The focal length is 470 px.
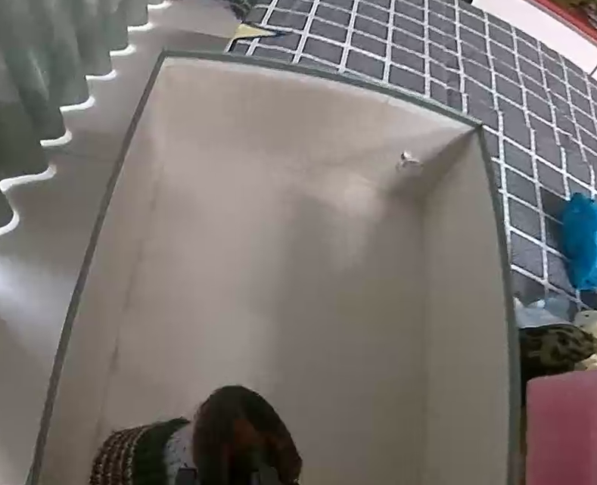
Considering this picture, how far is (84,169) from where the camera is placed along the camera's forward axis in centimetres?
96.7

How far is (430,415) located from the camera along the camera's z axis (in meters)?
0.271

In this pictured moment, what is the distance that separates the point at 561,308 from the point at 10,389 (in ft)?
2.810

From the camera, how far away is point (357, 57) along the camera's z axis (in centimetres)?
44.3

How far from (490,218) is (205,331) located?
0.182 m

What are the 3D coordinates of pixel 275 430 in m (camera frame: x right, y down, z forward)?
(-0.006, 0.054, 0.127)

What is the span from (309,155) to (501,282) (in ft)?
0.536

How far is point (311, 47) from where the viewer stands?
0.435 m

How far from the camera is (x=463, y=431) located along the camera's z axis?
22.6 cm

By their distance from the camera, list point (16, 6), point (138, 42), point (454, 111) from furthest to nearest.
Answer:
point (138, 42) > point (16, 6) > point (454, 111)

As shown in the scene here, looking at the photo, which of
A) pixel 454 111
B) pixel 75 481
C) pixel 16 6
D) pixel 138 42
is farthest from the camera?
pixel 138 42

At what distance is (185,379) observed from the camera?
25.3 centimetres

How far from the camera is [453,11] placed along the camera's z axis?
54.7 centimetres

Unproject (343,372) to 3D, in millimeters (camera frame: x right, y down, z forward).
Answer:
(28, 79, 277)

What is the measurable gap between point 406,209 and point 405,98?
0.099 metres

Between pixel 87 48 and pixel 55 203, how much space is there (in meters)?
0.406

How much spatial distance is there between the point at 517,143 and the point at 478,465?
1.151 feet

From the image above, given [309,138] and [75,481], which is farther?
[309,138]

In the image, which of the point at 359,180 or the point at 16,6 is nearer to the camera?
the point at 359,180

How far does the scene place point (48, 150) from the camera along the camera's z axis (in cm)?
97.4

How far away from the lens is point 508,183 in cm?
40.7

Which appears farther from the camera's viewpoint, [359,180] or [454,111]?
[359,180]

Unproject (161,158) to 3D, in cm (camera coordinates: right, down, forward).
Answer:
(-9.2, -6.2, 31.3)
